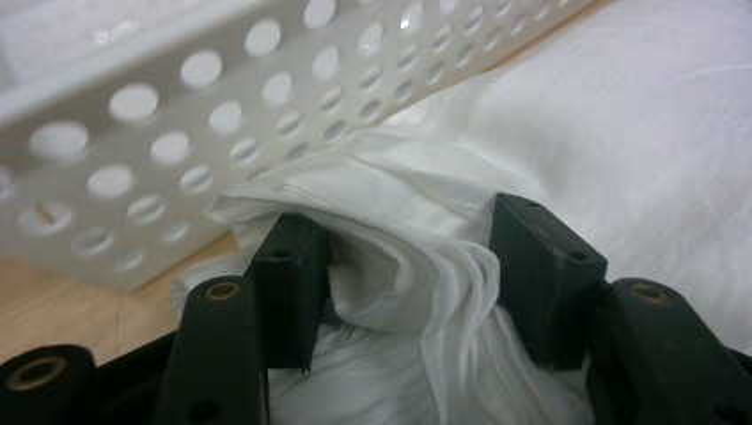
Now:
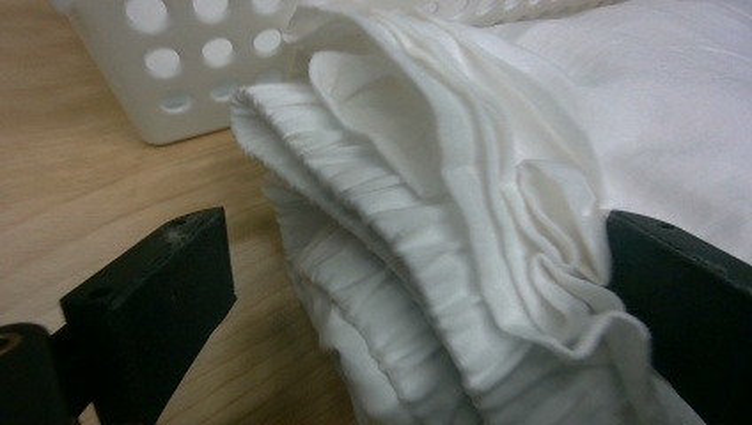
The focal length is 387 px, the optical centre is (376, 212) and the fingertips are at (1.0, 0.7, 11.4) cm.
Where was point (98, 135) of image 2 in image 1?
[74, 294]
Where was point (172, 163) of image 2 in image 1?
[150, 306]
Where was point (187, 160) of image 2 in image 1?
[162, 299]
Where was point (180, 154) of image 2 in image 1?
[155, 295]
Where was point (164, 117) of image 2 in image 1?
[122, 274]
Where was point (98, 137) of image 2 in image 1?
[74, 296]
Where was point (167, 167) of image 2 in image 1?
[145, 312]
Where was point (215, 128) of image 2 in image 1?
[181, 258]
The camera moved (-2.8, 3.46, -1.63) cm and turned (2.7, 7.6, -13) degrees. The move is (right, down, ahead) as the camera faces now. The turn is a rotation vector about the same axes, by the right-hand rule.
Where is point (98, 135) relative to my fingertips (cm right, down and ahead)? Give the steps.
Match in image 1: (74, 294)
Lens distortion: small
Without the rotation = (74, 294) rotated by (-2.7, -7.6, 13) degrees = (-36, 239)
Disparity in x = -36 − 98 = -134 px
Pixels from centre = -36 − 376 = -412 px
Depth = (focal length × move right − pixels from centre × move ahead) ÷ disparity = (387 × (-2.8) − (-412) × (-1.63)) ÷ (-134) = (-1083.6 − 671.56) ÷ (-134) = -1755.16 ÷ (-134) = 13.1 cm
Right of the camera = (x − centre x) × depth ÷ focal length = (98 − 376) × 13.1 ÷ 387 = -9.4 cm
Down from the camera = (y − centre y) × depth ÷ focal length = (135 − 212) × 13.1 ÷ 387 = -2.6 cm
Offset = (right, down, depth) − fingertips = (-9.4, -2.6, 13.1) − (1.0, 0.7, 11.4) = (-10.4, -3.3, 1.7) cm
Between the fingers? no
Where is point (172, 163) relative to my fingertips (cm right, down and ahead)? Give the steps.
Match in image 1: (150, 306)
Lens distortion: small
Without the rotation = (150, 306) rotated by (-2.7, -7.6, 13) degrees = (52, 270)
Disparity in x = 52 − 172 = -120 px
Pixels from centre = 52 − 376 = -324 px
Depth = (focal length × move right − pixels from centre × move ahead) ÷ disparity = (387 × (-2.8) − (-324) × (-1.63)) ÷ (-120) = (-1083.6 − 528.12) ÷ (-120) = -1611.72 ÷ (-120) = 13.4 cm
Right of the camera = (x − centre x) × depth ÷ focal length = (172 − 376) × 13.4 ÷ 387 = -7.1 cm
Down from the camera = (y − centre y) × depth ÷ focal length = (163 − 212) × 13.4 ÷ 387 = -1.7 cm
Offset = (right, down, depth) − fingertips = (-7.1, -1.7, 13.4) − (1.0, 0.7, 11.4) = (-8.1, -2.4, 2.0) cm
Between the fingers? no
